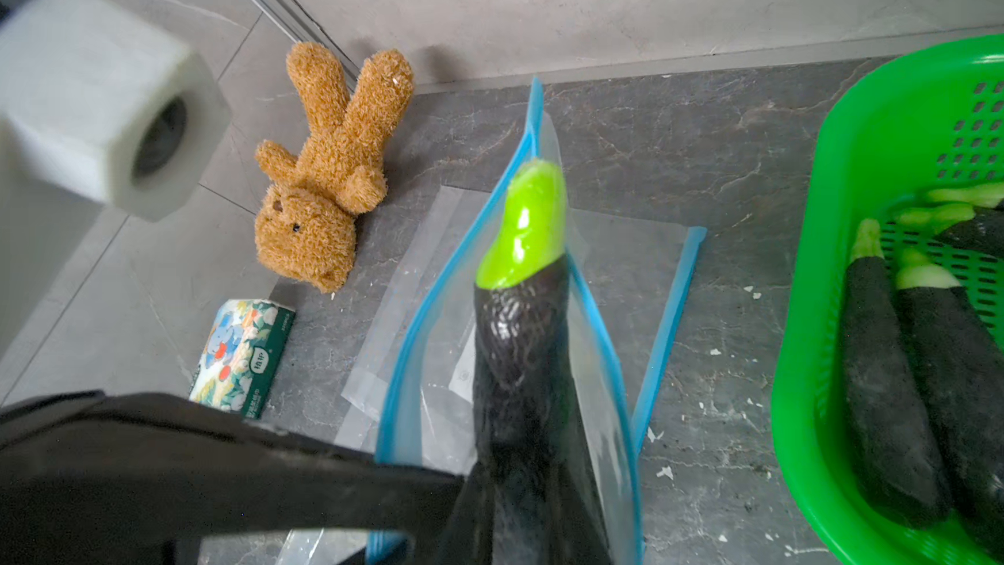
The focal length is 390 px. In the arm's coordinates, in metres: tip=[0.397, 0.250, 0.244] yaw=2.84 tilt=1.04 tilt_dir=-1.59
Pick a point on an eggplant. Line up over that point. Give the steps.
Eggplant: at (898, 468)
Going straight down, the gripper lands at: (526, 479)
Error right in the image ~ 0.125 m
Error up in the image ~ 0.010 m
Image right, in the arm's axes = (cos(yaw), sin(yaw)) = (cos(2.84), sin(2.84)) = (-0.955, 0.297)
Image up, in the arm's axes = (-sin(yaw), cos(yaw)) = (-0.297, -0.955)
Move = error right * image right + error up * image up = 0.125 * (-0.955, 0.297) + 0.010 * (-0.297, -0.955) = (-0.122, 0.028) m
Goal = tip + move = (0.397, 0.250) + (-0.122, 0.028) = (0.275, 0.278) m
Distance to move = sqrt((-0.122)**2 + 0.028**2) = 0.125 m
Lined up before moving (within 0.02 m)? 0.125 >= 0.02, so no
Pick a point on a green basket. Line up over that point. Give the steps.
Green basket: at (975, 110)
Going straight down, the gripper lands at: (526, 479)
Error right in the image ~ 0.211 m
Error up in the image ~ 0.178 m
Image right, in the arm's axes = (cos(yaw), sin(yaw)) = (cos(2.84), sin(2.84)) = (-0.955, 0.297)
Image up, in the arm's axes = (-sin(yaw), cos(yaw)) = (-0.297, -0.955)
Move = error right * image right + error up * image up = 0.211 * (-0.955, 0.297) + 0.178 * (-0.297, -0.955) = (-0.254, -0.107) m
Goal = tip + move = (0.397, 0.250) + (-0.254, -0.107) = (0.143, 0.143) m
Distance to move = sqrt((-0.254)**2 + (-0.107)**2) = 0.276 m
Lined up before moving (within 0.02 m)? 0.276 >= 0.02, so no
